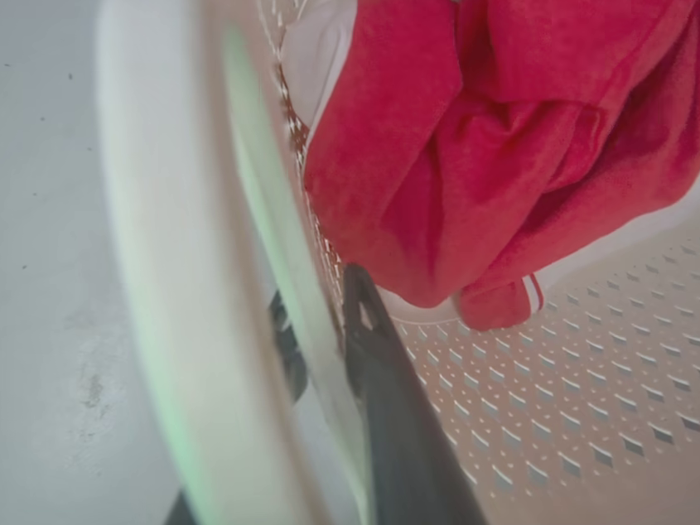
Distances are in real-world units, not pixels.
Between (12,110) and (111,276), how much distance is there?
3.60 inches

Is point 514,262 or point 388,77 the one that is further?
point 514,262

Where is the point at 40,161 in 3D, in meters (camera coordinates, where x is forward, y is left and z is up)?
(0.189, 0.151, 0.049)

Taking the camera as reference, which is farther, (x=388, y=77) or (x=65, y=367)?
(x=65, y=367)

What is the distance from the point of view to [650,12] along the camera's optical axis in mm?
129

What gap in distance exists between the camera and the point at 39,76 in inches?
7.03

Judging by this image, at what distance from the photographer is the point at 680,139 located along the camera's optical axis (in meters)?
0.15

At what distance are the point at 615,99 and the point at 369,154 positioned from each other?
89 millimetres

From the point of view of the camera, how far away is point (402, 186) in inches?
6.55

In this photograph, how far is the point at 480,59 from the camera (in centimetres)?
15.1

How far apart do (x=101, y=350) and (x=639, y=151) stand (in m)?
0.28

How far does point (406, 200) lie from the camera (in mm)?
170

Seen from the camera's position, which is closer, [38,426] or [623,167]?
[623,167]

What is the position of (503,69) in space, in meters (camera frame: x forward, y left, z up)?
(0.147, -0.056, 0.071)

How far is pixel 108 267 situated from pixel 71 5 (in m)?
0.12

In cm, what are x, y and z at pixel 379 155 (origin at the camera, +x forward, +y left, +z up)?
(15.7, -1.2, 4.2)

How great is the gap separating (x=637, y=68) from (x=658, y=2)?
2.0 cm

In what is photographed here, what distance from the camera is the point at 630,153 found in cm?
16.1

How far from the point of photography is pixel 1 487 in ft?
0.80

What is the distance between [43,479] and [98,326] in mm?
115

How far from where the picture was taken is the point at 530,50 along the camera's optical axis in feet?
0.46
